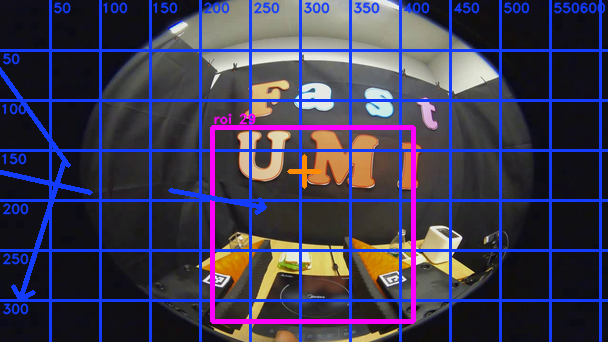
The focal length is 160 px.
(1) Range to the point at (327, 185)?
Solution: roughly 0.849 metres
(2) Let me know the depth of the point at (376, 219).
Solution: roughly 0.819 metres
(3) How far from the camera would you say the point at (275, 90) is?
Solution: roughly 0.883 metres
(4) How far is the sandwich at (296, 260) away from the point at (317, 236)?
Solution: roughly 0.360 metres
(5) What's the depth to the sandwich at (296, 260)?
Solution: roughly 0.521 metres
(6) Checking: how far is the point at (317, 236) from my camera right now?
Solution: roughly 0.859 metres
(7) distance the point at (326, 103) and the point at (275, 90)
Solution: roughly 0.360 metres
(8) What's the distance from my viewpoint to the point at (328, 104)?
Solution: roughly 0.848 metres
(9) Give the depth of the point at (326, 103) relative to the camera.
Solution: roughly 0.849 metres
